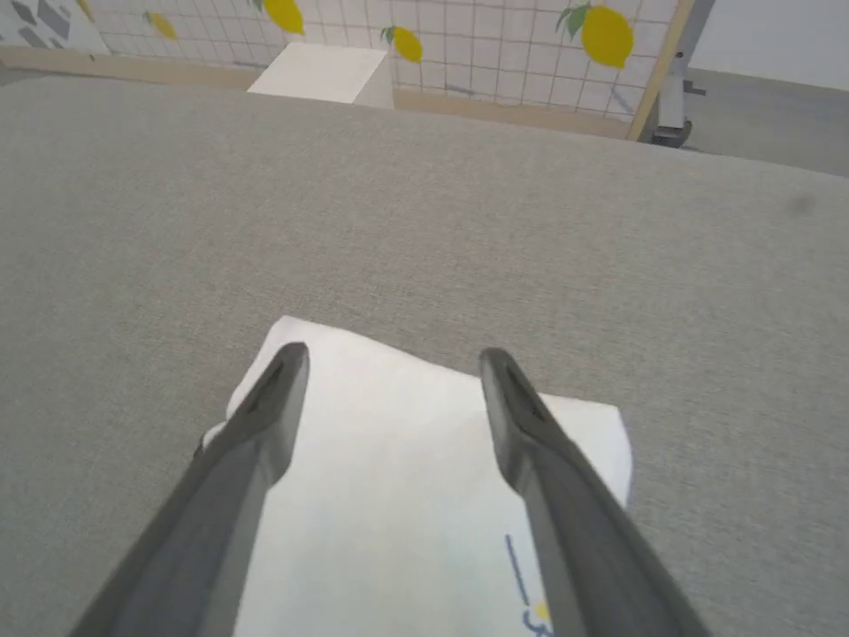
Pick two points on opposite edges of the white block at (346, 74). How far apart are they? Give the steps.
Actual size ≈ 24.5 cm
Edge pixels: (269, 65), (391, 80)
Size in pixels = √((391 − 269)² + (80 − 65)²) = 123 px
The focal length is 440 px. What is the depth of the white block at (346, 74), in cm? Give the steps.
Depth = focal length × actual size / size in pixels = 440 × 24.5 / 123 = 87.6 cm
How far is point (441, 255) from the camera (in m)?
0.27
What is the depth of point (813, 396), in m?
0.20
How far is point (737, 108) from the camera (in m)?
0.83
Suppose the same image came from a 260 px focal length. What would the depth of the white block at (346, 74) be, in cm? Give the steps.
Depth = focal length × actual size / size in pixels = 260 × 24.5 / 123 = 51.8 cm
